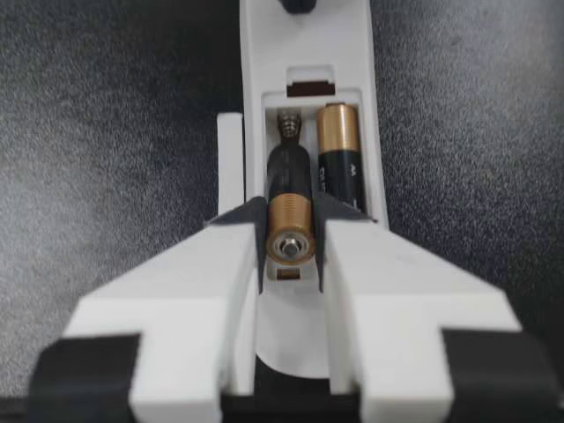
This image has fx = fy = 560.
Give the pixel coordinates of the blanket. no blanket in view
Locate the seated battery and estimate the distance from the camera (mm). (340, 163), 177 mm
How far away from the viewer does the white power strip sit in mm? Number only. not visible
